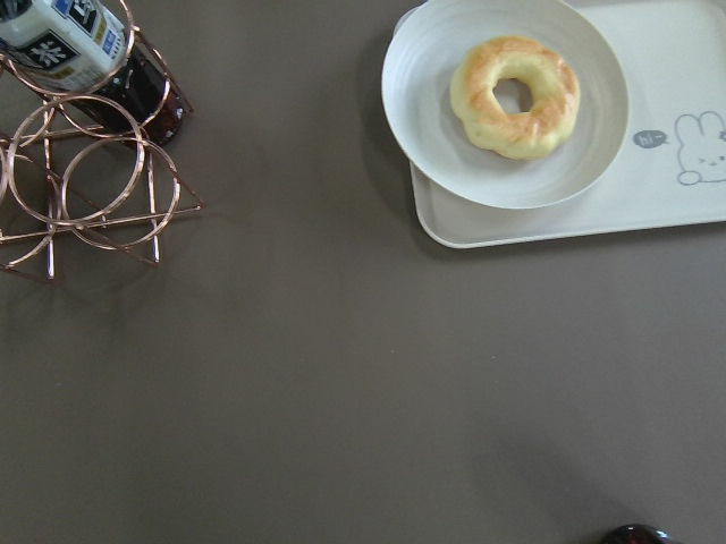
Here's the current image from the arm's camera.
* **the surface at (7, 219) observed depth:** 44.0 cm.
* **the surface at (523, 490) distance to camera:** 38.5 cm.
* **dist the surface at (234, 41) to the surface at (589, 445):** 44.7 cm.
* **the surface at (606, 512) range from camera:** 38.1 cm.
